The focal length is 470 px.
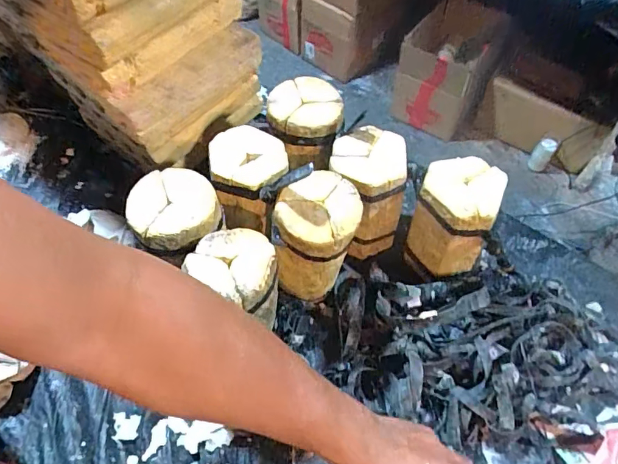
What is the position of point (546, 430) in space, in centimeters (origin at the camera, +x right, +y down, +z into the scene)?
(25.2, 21.1, 49.2)

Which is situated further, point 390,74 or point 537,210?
point 390,74

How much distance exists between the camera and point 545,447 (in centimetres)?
48.5

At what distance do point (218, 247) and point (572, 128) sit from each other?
162.7 centimetres

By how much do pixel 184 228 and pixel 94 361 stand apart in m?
0.192

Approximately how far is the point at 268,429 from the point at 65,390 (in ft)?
0.933

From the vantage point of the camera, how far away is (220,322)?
1.043 ft

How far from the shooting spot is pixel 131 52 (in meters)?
0.496

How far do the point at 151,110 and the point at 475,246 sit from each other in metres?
0.396

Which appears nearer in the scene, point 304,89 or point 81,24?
point 81,24

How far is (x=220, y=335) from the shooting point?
0.314 m

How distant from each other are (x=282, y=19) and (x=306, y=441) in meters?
1.773

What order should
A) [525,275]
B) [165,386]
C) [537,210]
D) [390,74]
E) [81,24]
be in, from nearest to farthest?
1. [165,386]
2. [81,24]
3. [525,275]
4. [537,210]
5. [390,74]

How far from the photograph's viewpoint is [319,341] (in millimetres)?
551

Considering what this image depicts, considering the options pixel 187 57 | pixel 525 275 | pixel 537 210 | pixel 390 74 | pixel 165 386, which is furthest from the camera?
pixel 390 74

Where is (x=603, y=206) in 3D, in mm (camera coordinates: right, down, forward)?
(1006, -88, 1587)

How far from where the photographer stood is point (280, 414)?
35.0cm

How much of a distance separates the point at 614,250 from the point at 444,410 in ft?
4.200

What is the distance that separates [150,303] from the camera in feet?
0.930

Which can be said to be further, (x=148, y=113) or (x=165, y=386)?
(x=148, y=113)

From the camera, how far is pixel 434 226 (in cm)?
51.5

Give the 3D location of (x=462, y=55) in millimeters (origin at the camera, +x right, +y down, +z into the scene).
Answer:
(641, -737, 1941)

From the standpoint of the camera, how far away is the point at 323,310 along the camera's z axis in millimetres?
578
